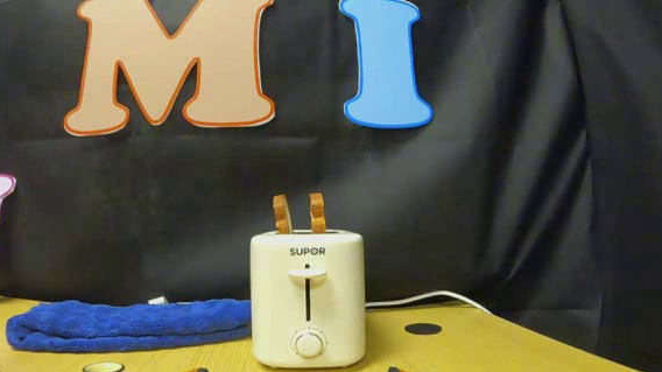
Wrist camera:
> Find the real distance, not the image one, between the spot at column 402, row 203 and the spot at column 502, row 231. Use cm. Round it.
The distance is about 20 centimeters.
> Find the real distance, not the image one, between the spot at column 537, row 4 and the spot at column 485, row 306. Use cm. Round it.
The distance is about 76 centimeters.
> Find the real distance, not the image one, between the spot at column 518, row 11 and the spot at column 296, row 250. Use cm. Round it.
The distance is about 75 centimeters.
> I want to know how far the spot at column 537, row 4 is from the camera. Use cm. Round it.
Close to 67 centimeters.
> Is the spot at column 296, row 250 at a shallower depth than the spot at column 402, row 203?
Yes.
